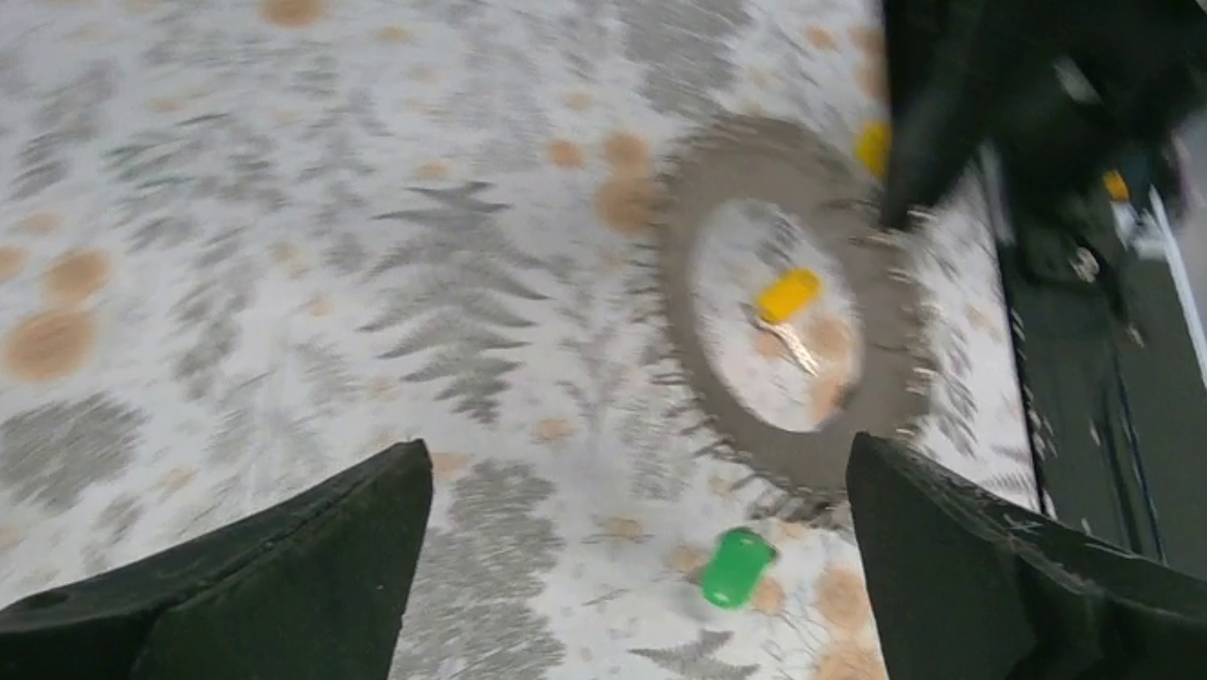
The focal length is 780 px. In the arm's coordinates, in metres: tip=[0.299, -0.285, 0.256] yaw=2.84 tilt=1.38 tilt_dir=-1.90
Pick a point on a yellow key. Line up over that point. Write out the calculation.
Yellow key: pixel (791, 293)
Spot straight below the gripper: (579, 652)
Gap right in the picture: about 0.115 m
Gap up in the picture: about 0.200 m
Picture right, in the arm's axes = (cos(yaw), sin(yaw)) = (cos(2.84), sin(2.84)) = (-0.955, 0.297)
Picture up, in the arm's axes = (-sin(yaw), cos(yaw)) = (-0.297, -0.955)
Move = gap right * picture right + gap up * picture up = 0.115 * (-0.955, 0.297) + 0.200 * (-0.297, -0.955) = (-0.169, -0.157) m
Target = tip + move = (0.299, -0.285) + (-0.169, -0.157) = (0.130, -0.442) m
Distance to move = sqrt((-0.169)^2 + (-0.157)^2) = 0.231 m
Lined up before moving (within 0.02 m)? 0.231 >= 0.02, so no
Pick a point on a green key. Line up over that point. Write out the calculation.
Green key: pixel (744, 557)
Spot straight below the gripper: (579, 652)
Gap right in the picture: about 0.070 m
Gap up in the picture: about 0.035 m
Picture right, in the arm's axes = (cos(yaw), sin(yaw)) = (cos(2.84), sin(2.84)) = (-0.955, 0.297)
Picture up, in the arm's axes = (-sin(yaw), cos(yaw)) = (-0.297, -0.955)
Move = gap right * picture right + gap up * picture up = 0.070 * (-0.955, 0.297) + 0.035 * (-0.297, -0.955) = (-0.077, -0.013) m
Target = tip + move = (0.299, -0.285) + (-0.077, -0.013) = (0.222, -0.298) m
Distance to move = sqrt((-0.077)^2 + (-0.013)^2) = 0.078 m
Lined up before moving (within 0.02 m)? 0.078 >= 0.02, so no
